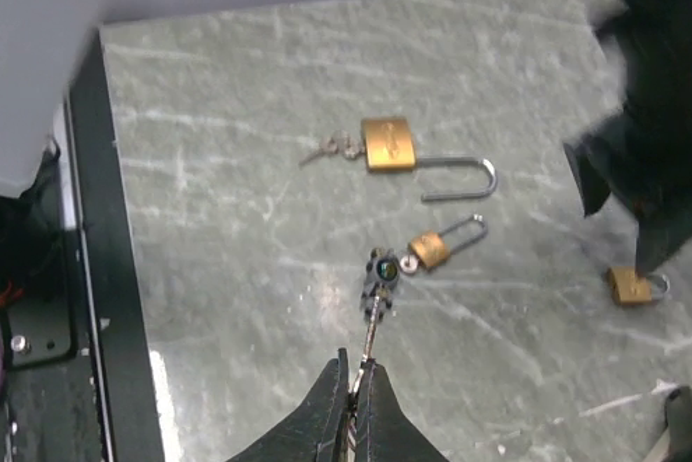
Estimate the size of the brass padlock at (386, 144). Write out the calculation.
True size ≈ 4.6 cm
Opposite edges: (365, 146), (413, 142)
Apparent size = √((413 − 365)² + (146 − 142)²) = 48 px
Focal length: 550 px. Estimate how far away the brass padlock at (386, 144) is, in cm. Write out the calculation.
Depth = focal length × true size ÷ apparent size = 550 × 4.6 ÷ 48 = 52.7 cm
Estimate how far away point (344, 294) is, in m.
0.479
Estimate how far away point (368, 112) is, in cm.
55.8
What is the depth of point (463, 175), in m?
0.541
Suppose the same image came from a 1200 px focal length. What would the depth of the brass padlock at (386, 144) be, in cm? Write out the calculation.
Depth = focal length × true size ÷ apparent size = 1200 × 4.6 ÷ 48 = 115.0 cm
